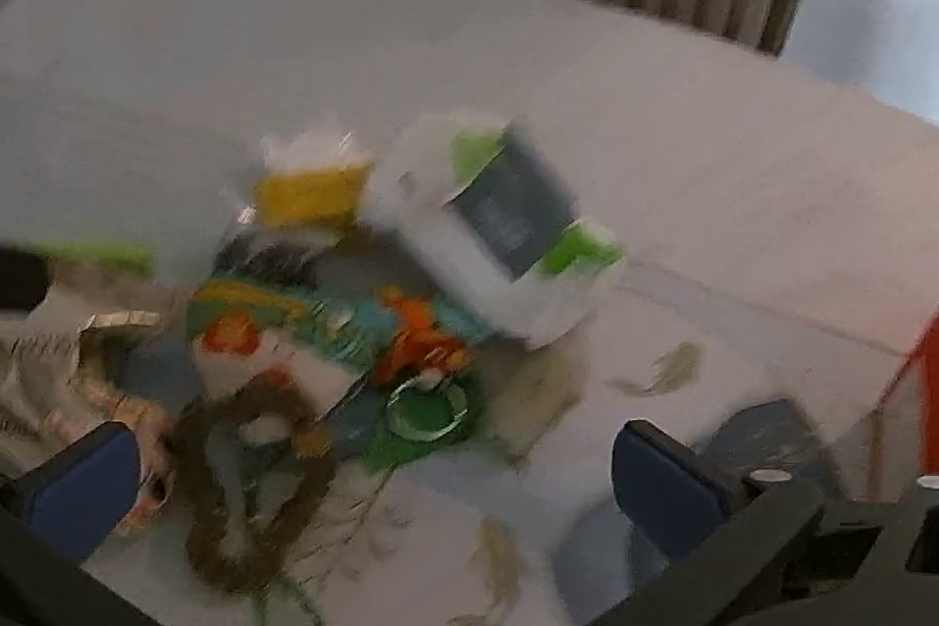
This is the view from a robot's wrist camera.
required jaw opening for the white-and-green pouch: 67 millimetres
the white-and-green pouch estimated length: 114 millimetres
